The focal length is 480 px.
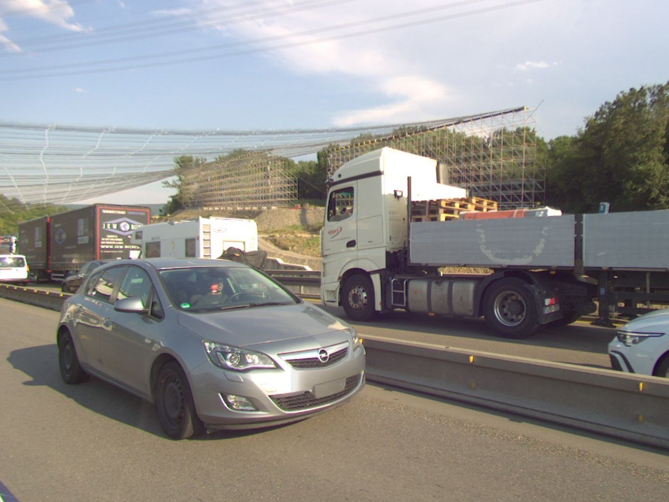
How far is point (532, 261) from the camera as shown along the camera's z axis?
7.74 meters

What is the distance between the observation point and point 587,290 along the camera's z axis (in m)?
7.89

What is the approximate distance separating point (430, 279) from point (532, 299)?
229 cm

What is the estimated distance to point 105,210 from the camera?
2403 cm

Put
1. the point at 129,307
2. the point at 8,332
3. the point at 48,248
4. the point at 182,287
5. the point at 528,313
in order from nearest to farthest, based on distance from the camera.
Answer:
the point at 129,307 < the point at 182,287 < the point at 528,313 < the point at 8,332 < the point at 48,248

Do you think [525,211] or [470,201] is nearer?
[525,211]

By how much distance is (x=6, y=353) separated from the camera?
8.06m

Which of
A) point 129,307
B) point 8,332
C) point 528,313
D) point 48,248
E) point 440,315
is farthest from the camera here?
point 48,248

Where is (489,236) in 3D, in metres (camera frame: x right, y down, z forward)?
(2.75, -0.25, 8.33)

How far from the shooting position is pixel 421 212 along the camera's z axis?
10.1 metres

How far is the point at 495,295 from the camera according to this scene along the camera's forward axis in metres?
8.26

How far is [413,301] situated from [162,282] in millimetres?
4908

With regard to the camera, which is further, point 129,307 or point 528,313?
point 528,313

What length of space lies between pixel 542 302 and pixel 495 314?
0.88 metres

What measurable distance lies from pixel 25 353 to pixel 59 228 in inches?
885

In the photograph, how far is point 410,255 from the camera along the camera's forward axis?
10038 mm

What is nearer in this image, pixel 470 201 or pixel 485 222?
pixel 485 222

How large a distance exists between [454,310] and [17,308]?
14.4 m

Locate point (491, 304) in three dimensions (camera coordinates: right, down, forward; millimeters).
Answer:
(2776, 905, 8262)

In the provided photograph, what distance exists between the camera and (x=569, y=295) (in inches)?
317

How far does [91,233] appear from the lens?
23.9 metres

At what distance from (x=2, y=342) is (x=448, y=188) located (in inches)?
360

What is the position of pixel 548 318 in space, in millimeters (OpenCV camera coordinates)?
(3525, 1079, 7616)
